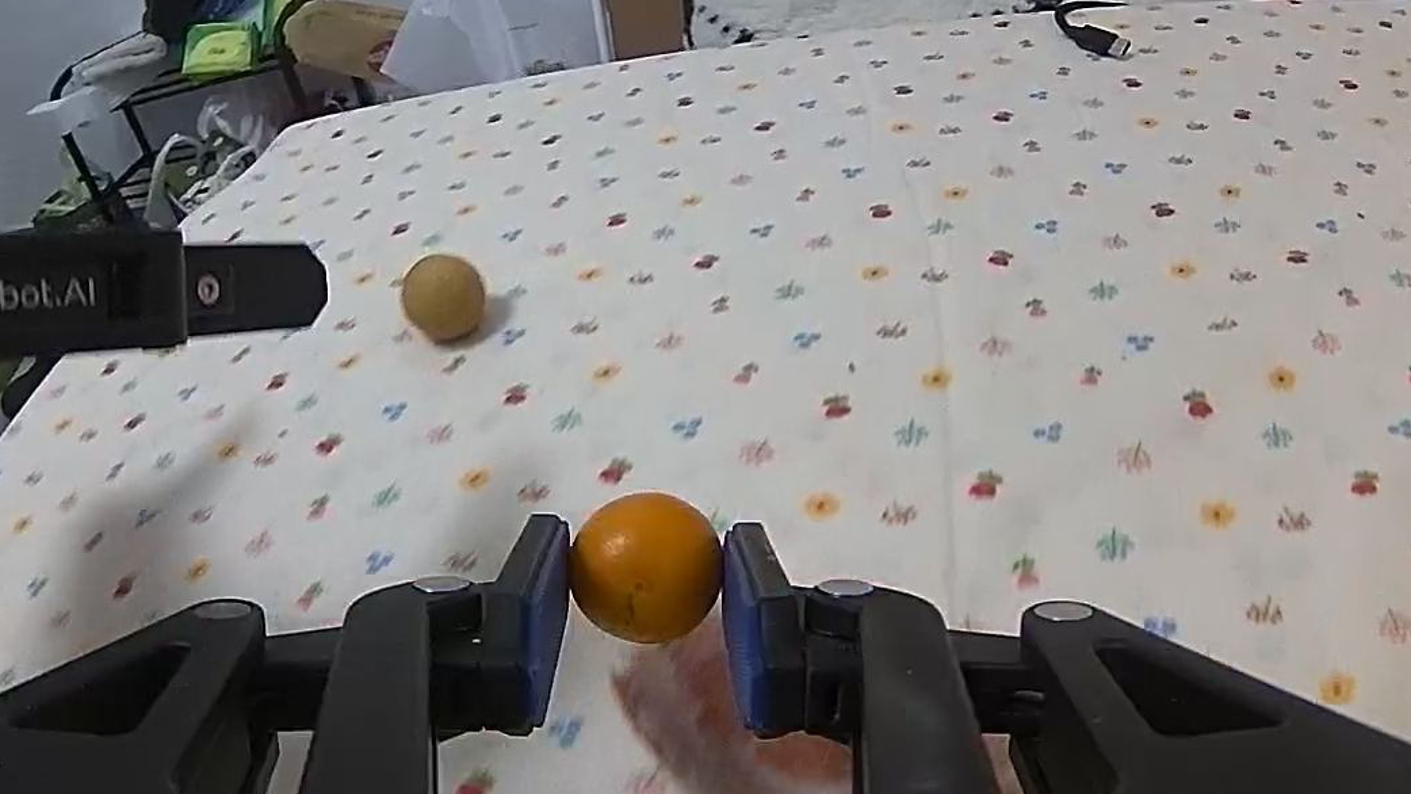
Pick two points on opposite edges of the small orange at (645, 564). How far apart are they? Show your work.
True span ~ 2.0 cm
Edge pixels: (645, 492), (645, 644)
Span in the image = 644 - 492 = 152 px
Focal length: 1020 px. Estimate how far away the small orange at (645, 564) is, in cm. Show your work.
Distance = focal length * true span / span in the image = 1020 * 2.0 / 152 = 13.4 cm
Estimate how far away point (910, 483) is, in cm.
22.0
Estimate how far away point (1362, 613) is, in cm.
15.7
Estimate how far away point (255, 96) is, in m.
1.72
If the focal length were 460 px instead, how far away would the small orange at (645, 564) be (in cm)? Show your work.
Distance = focal length * true span / span in the image = 460 * 2.0 / 152 = 6.1 cm
